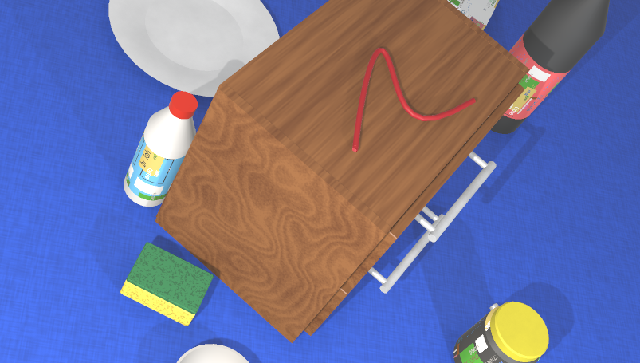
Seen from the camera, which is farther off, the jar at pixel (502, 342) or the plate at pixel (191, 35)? The plate is farther.
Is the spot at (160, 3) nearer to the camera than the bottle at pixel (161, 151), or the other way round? The closer one is the bottle at pixel (161, 151).
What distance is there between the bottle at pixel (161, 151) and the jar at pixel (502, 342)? About 467 mm.
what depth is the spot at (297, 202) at 1024 mm or so.
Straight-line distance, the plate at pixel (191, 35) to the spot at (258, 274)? Just about 419 mm.
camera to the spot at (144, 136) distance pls 1125 mm.
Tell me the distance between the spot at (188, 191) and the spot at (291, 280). About 158 mm.
